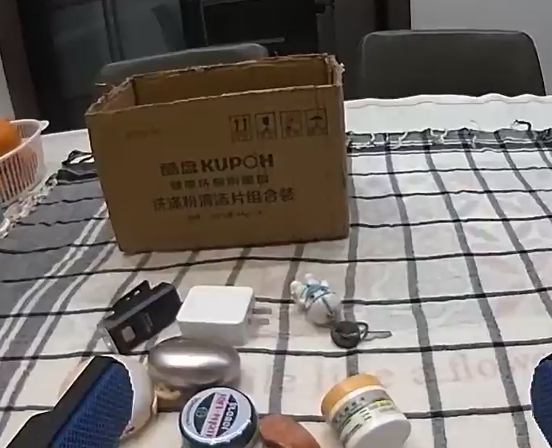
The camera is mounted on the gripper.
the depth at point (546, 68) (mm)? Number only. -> 1524
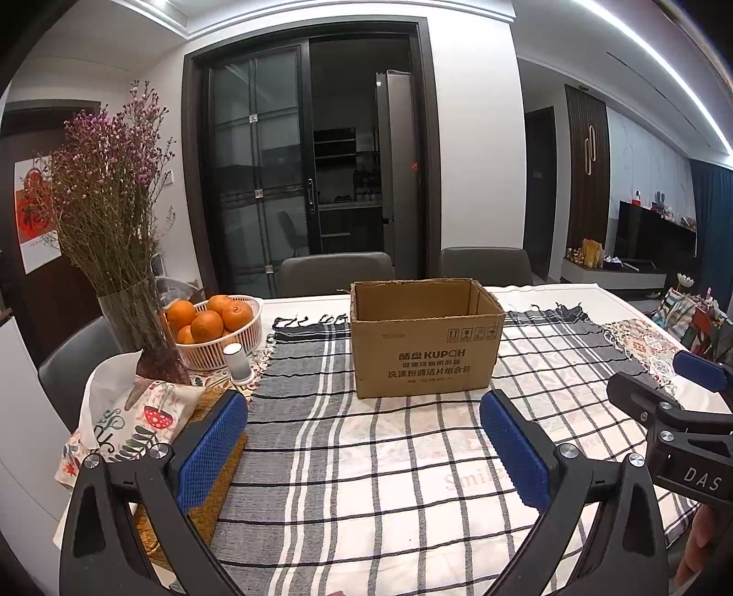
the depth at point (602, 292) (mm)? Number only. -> 786
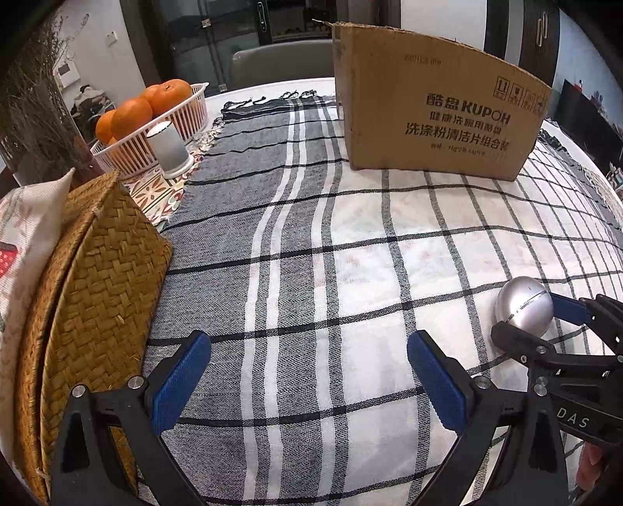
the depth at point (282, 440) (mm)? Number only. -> 112
